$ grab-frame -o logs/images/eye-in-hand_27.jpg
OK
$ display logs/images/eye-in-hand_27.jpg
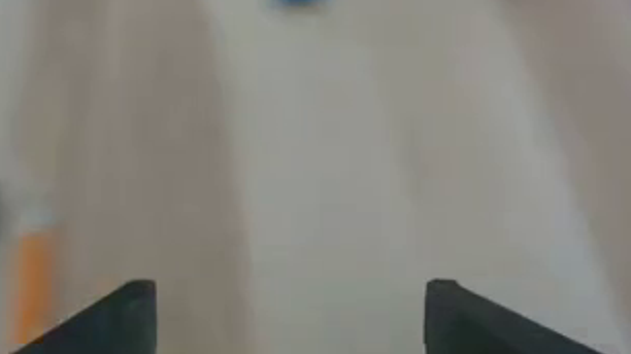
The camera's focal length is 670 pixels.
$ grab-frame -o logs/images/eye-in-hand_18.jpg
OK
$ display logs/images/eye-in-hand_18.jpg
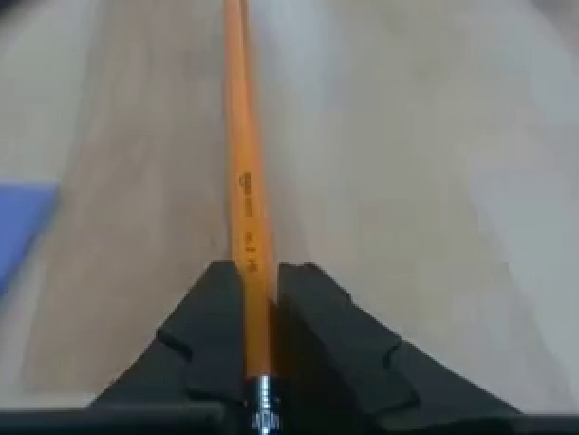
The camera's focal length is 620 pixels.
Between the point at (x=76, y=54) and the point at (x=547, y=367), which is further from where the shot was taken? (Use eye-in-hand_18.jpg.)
That's the point at (x=76, y=54).

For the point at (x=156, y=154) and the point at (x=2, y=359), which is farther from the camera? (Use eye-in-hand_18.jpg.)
The point at (x=156, y=154) is more distant.

